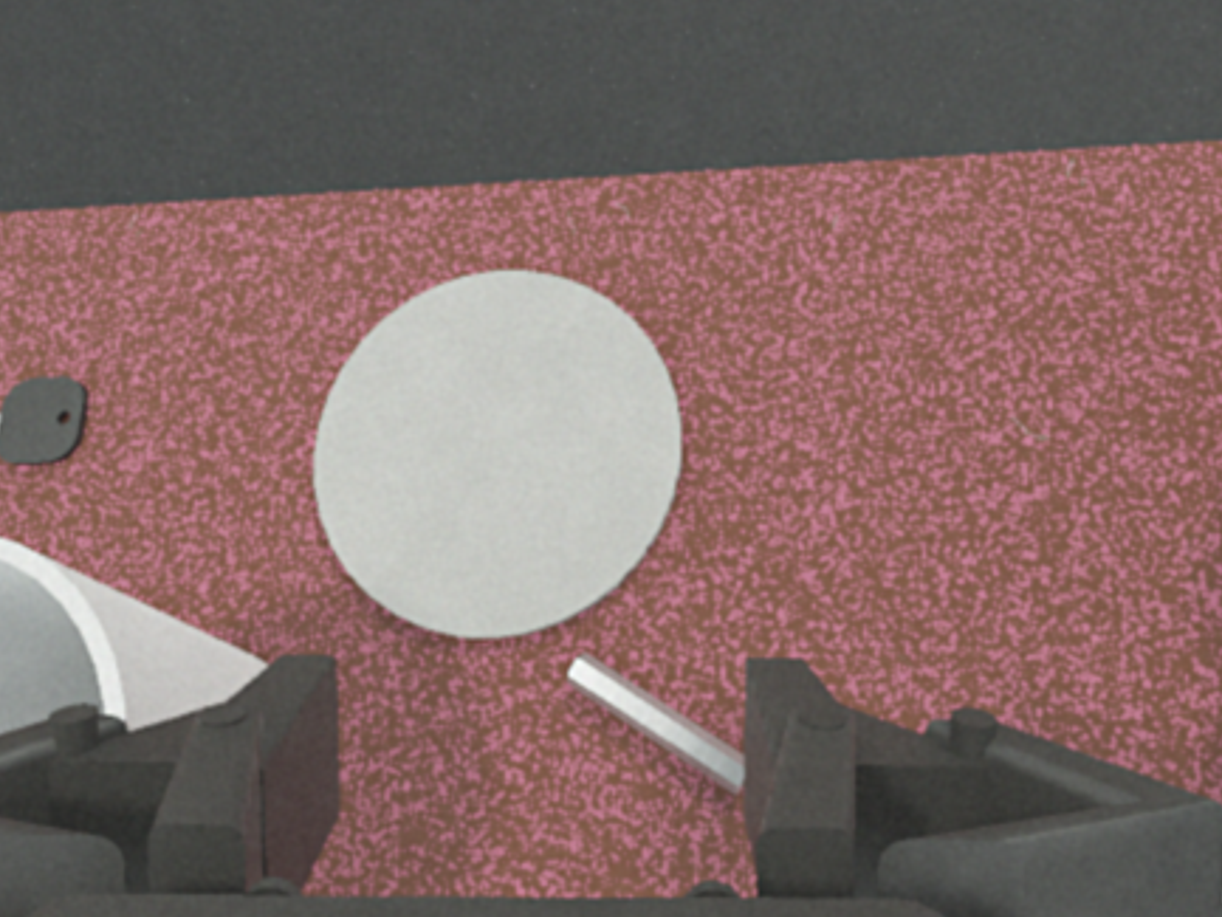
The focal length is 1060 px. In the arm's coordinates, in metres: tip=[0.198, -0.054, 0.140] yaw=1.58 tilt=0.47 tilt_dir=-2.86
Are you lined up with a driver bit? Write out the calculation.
Driver bit: at (658, 723)
Going straight down, the gripper lands at: (651, 737)
Offset right in the image ≈ 0.003 m
Offset up in the image ≈ 0.003 m
Image right, in the arm's axes = (cos(yaw), sin(yaw)) = (cos(1.58), sin(1.58)) = (-0.009, 1.000)
Image up, in the arm's axes = (-sin(yaw), cos(yaw)) = (-1.000, -0.009)
Move = offset right × image right + offset up × image up = 0.003 × (-0.009, 1.000) + 0.003 × (-1.000, -0.009) = (-0.003, 0.003) m
Goal = tip + move = (0.198, -0.054) + (-0.003, 0.003) = (0.195, -0.051) m
Length of the move = √((-0.003)² + 0.003²) = 0.004 m
Lined up (within 0.02 m)? 0.004 < 0.02, so yes
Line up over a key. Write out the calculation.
Key: at (29, 421)
Going straight down, the gripper lands at: (651, 737)
Offset right in the image ≈ -0.170 m
Offset up in the image ≈ 0.080 m
Image right, in the arm's axes = (cos(yaw), sin(yaw)) = (cos(1.58), sin(1.58)) = (-0.009, 1.000)
Image up, in the arm's axes = (-sin(yaw), cos(yaw)) = (-1.000, -0.009)
Move = offset right × image right + offset up × image up = -0.170 × (-0.009, 1.000) + 0.080 × (-1.000, -0.009) = (-0.078, -0.171) m
Goal = tip + move = (0.198, -0.054) + (-0.078, -0.171) = (0.120, -0.225) m
Length of the move = √((-0.078)² + (-0.171)²) = 0.188 m
Already lined up (within 0.02 m)? 0.188 ≥ 0.02, so no
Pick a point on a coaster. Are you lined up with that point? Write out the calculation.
Coaster: at (498, 455)
Going straight down, the gripper lands at: (651, 737)
Offset right in the image ≈ -0.037 m
Offset up in the image ≈ 0.066 m
Image right, in the arm's axes = (cos(yaw), sin(yaw)) = (cos(1.58), sin(1.58)) = (-0.009, 1.000)
Image up, in the arm's axes = (-sin(yaw), cos(yaw)) = (-1.000, -0.009)
Move = offset right × image right + offset up × image up = -0.037 × (-0.009, 1.000) + 0.066 × (-1.000, -0.009) = (-0.066, -0.038) m
Goal = tip + move = (0.198, -0.054) + (-0.066, -0.038) = (0.132, -0.092) m
Length of the move = √((-0.066)² + (-0.038)²) = 0.076 m
Lined up (within 0.02 m)? 0.076 ≥ 0.02, so no
